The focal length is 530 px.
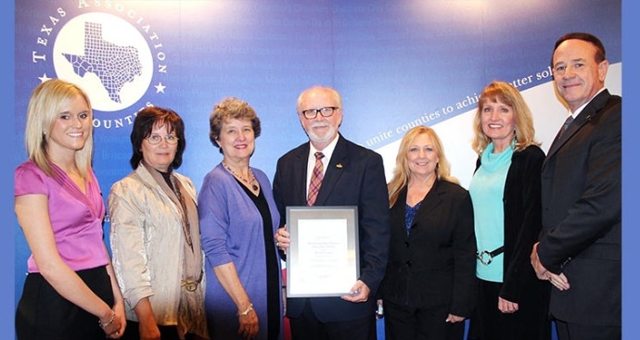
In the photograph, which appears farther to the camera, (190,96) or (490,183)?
(190,96)

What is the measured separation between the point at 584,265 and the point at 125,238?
2.66 metres

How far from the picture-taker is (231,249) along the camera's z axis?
11.2 ft

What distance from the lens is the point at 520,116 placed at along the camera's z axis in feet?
11.9

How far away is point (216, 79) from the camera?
4.43 metres

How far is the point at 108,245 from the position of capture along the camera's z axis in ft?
14.0

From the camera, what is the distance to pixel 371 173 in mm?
3412

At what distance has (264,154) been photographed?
178 inches

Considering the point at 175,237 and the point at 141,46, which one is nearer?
the point at 175,237

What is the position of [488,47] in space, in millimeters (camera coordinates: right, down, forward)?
(1465, -1065, 4648)

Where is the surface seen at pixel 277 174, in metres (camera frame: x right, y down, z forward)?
(-0.29, 0.03, 3.70)

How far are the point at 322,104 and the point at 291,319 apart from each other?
1.43 m

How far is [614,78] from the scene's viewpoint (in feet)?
15.3

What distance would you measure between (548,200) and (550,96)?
1.79 meters

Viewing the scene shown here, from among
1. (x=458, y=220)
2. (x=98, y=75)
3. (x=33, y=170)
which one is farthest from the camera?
(x=98, y=75)

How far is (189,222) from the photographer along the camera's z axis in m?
3.47

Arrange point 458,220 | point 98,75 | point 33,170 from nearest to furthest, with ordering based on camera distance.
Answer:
point 33,170 < point 458,220 < point 98,75

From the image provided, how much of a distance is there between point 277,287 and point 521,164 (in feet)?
5.89

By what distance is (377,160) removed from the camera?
3.44m

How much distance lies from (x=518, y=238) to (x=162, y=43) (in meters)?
3.10

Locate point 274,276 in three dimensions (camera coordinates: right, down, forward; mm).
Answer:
(-306, 711, 3562)

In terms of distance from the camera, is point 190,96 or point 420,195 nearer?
point 420,195

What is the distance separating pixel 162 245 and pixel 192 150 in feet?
4.16
